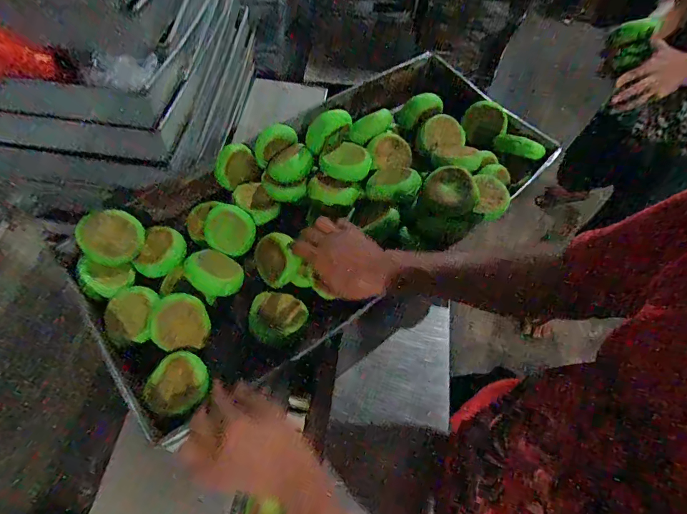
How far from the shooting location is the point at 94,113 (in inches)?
23.65

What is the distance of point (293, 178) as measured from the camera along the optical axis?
65.3 cm

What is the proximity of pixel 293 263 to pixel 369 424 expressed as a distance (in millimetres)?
259

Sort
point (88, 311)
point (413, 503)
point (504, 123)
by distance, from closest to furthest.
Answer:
point (413, 503) < point (88, 311) < point (504, 123)

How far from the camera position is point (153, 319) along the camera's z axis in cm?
55.7

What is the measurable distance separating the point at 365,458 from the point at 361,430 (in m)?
0.036

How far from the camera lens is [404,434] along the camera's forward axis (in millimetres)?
551

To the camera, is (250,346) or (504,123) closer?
(250,346)

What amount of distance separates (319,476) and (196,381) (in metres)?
0.210

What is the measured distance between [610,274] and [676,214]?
0.102 m

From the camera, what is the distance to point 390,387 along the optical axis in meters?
0.579

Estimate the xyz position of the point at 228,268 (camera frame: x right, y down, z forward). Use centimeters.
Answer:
(-18.1, 1.8, 62.1)

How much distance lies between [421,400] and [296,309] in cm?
22.5

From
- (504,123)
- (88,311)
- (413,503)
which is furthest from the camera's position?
(504,123)

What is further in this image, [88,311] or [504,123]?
[504,123]

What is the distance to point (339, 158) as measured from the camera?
651 mm

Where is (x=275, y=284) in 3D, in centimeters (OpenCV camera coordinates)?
(-10.6, 4.3, 61.1)

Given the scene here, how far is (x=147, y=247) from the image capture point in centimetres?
62.3

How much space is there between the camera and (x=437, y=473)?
525mm

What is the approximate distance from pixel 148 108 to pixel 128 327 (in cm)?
34.0

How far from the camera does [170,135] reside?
2.130 ft

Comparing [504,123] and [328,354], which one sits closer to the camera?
[328,354]

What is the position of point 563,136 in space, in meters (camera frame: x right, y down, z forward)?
(0.416, -0.229, 0.743)
